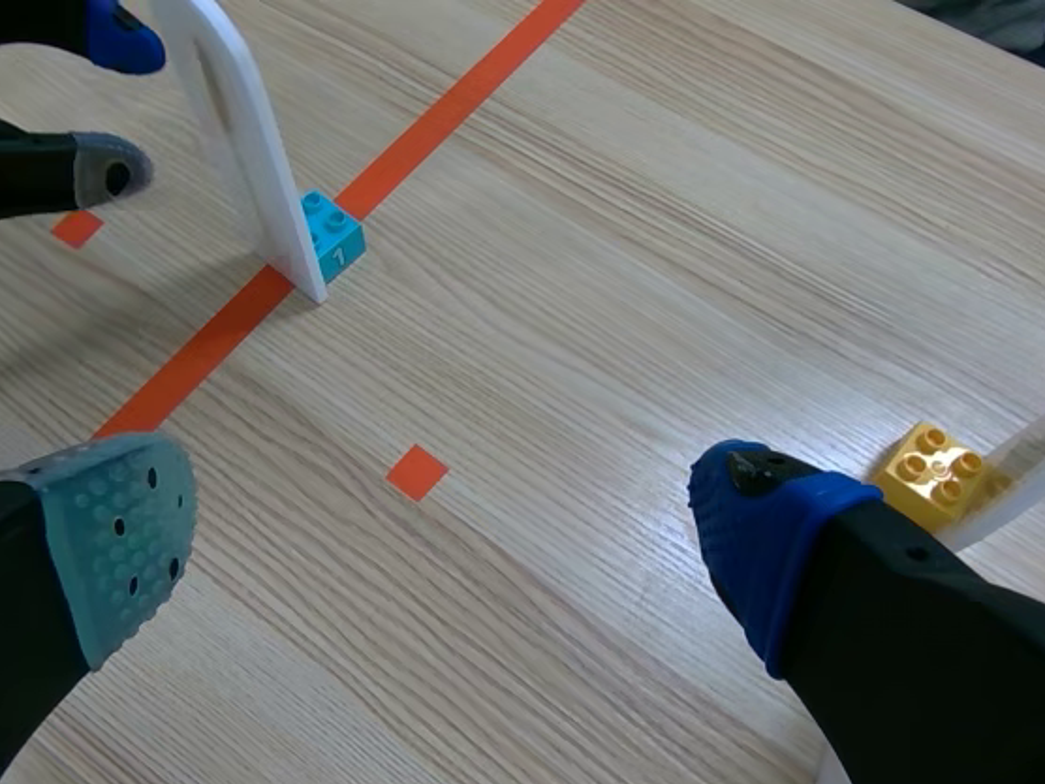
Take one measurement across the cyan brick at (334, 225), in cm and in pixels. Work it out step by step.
Real span ≈ 3.4 cm
Edges: (326, 197), (346, 268)
Span in pixels = √((346 − 326)² + (268 − 197)²) = 74 px
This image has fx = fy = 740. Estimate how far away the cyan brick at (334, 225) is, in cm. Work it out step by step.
Depth = focal length × real span ÷ span in pixels = 740 × 3.4 ÷ 74 = 34.0 cm
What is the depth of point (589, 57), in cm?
41.0
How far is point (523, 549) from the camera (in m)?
0.306
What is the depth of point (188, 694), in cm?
28.3
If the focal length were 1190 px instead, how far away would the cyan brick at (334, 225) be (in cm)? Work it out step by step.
Depth = focal length × real span ÷ span in pixels = 1190 × 3.4 ÷ 74 = 54.7 cm
